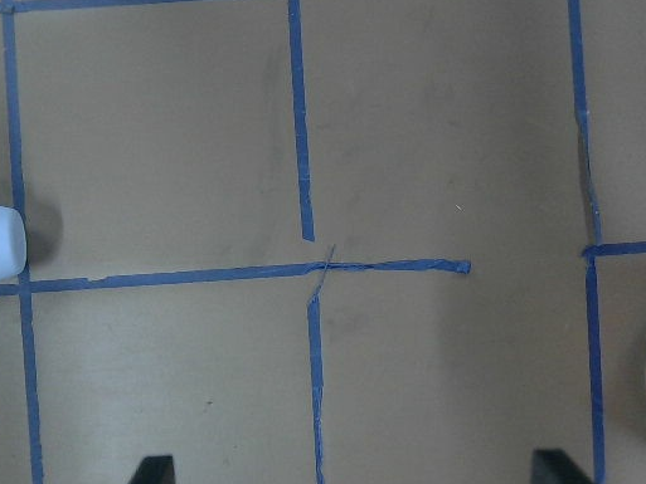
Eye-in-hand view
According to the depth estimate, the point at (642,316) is 50.1 cm from the camera.
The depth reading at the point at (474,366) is 49.7 cm.
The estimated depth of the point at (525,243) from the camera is 50.0 cm.
